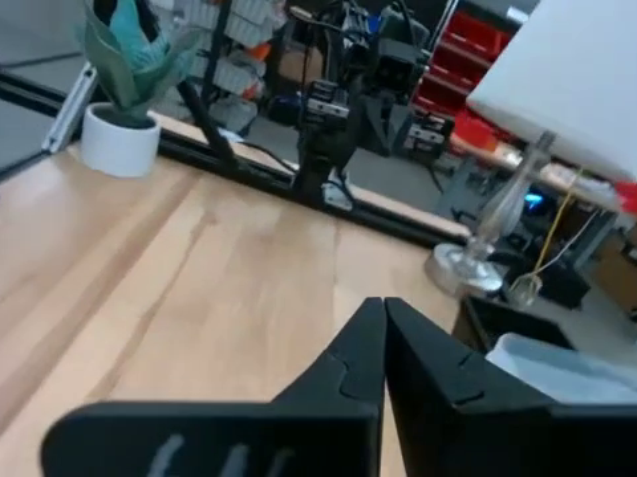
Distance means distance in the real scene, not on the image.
Between the point at column 279, row 111 and the point at column 263, row 453, the distance is 371.7 centimetres.
From where the picture was taken, the point at column 130, row 285 is about 44.2 centimetres away.
The camera's distance to the point at column 406, row 191 is greater than its distance to the point at column 544, row 333 by 320.5 centimetres.
Measured point to point, the point at column 406, row 191 and the point at column 130, row 285 are 350.8 centimetres apart.
The point at column 321, row 151 sits 71.0 centimetres from the camera.
From where the picture was taken, the point at column 279, row 111 is about 358.3 centimetres away.
The 3D distance between the point at column 321, row 151 and the point at column 544, row 333 comes to 43.2 centimetres.
